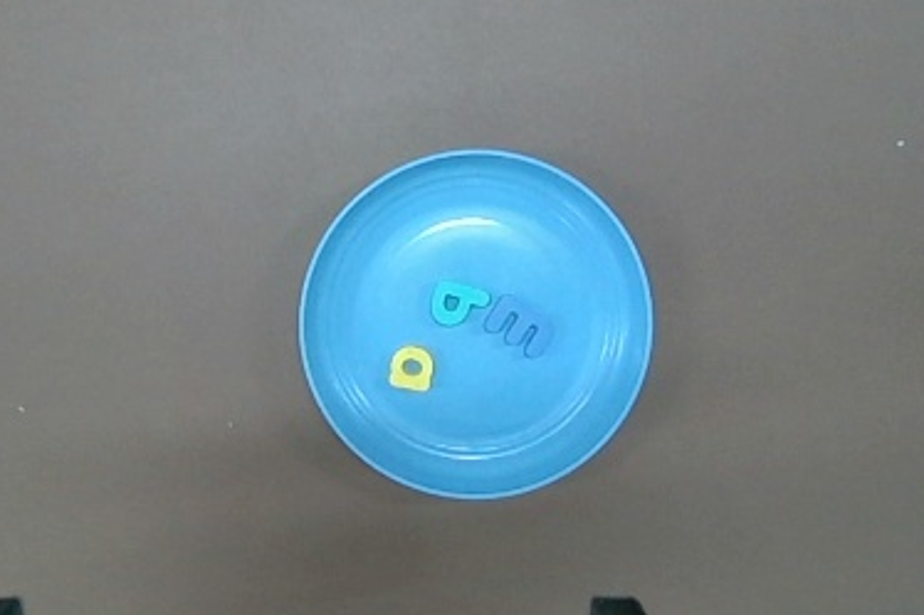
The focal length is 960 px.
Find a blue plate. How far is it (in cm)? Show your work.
Location: (475, 319)
Endpoints: (300, 324), (651, 324)
Size in pixels = 651 - 300 = 351 px
Real size: about 19.6 cm
Depth = focal length * real size / size in pixels = 960 * 19.6 / 351 = 53.6 cm
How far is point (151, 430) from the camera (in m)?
0.574
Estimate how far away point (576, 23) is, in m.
0.551
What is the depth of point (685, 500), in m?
0.564
